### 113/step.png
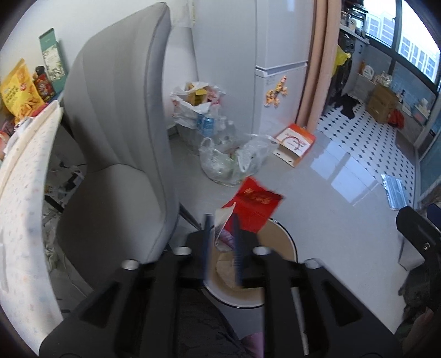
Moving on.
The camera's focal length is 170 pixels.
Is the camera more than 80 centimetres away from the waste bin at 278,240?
no
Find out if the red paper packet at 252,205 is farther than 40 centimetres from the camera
no
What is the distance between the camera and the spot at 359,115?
138.5 centimetres
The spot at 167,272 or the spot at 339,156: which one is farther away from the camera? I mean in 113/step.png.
the spot at 339,156
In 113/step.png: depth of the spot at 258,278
6.2 centimetres
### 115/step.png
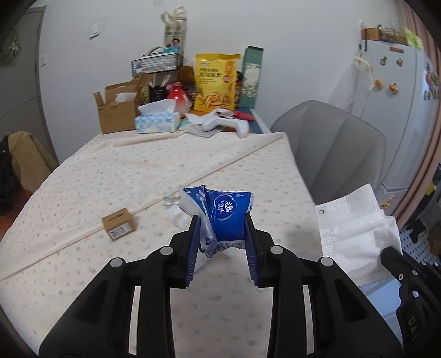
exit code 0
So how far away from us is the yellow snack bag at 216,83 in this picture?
67.5 centimetres
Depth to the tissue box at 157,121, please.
49.3 centimetres
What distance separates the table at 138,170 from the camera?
35.4 centimetres
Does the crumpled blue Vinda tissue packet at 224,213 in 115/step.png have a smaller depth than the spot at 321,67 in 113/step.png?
yes
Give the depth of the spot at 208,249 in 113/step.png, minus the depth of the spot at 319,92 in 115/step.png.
-77.0 centimetres
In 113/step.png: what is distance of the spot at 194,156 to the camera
110.1 centimetres
